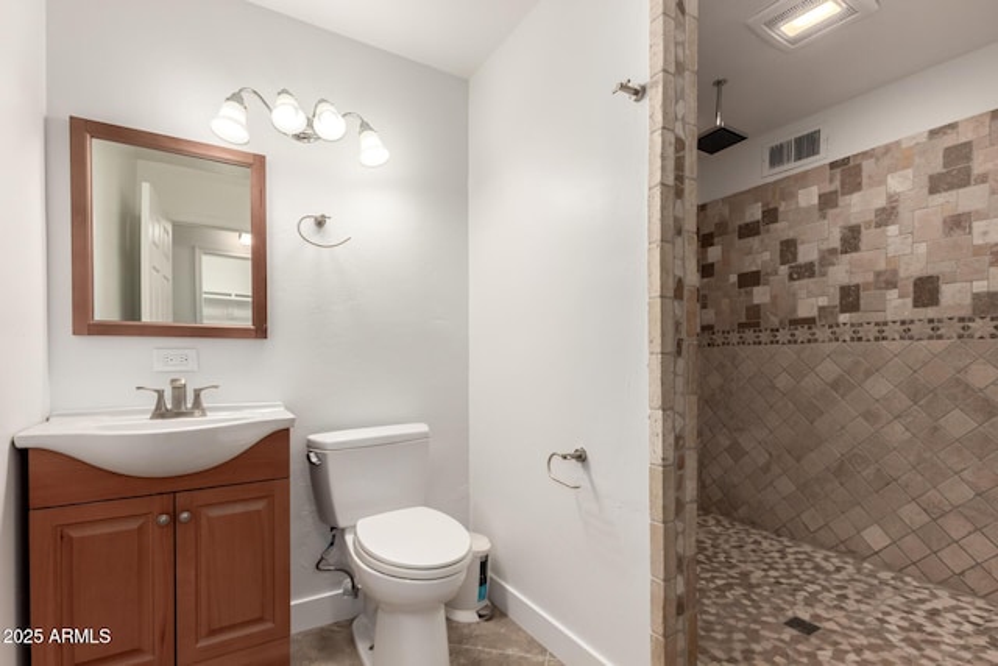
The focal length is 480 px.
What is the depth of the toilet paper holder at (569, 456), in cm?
165.6
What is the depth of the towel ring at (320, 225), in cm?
201.2
